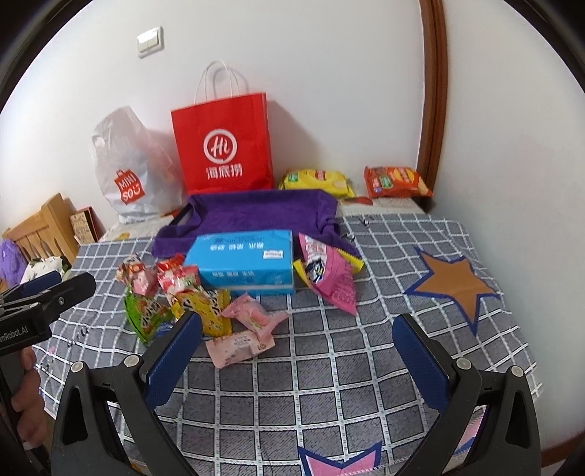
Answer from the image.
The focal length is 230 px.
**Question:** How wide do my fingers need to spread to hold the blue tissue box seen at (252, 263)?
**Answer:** 9.2 centimeters.

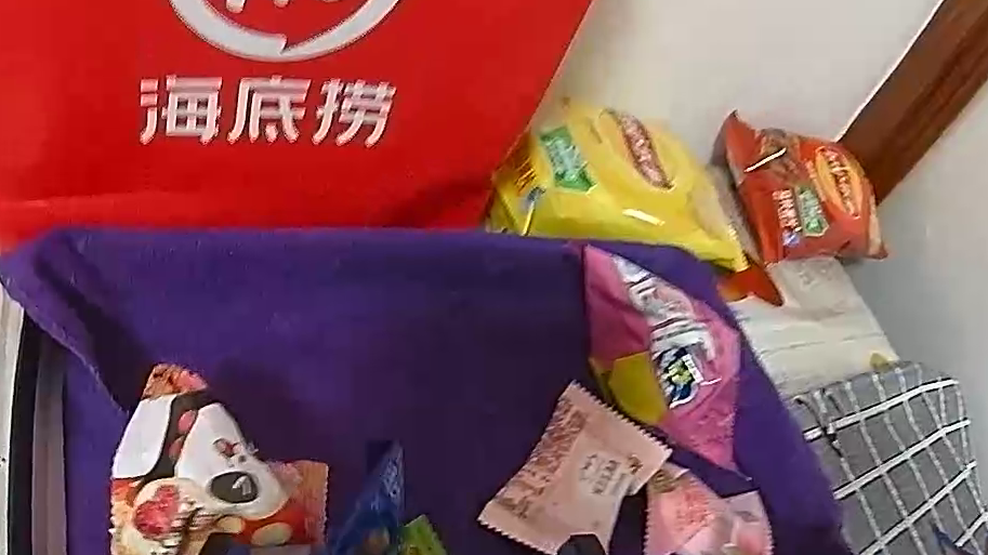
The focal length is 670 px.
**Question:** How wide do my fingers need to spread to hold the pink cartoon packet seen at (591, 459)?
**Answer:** 4.3 centimeters.

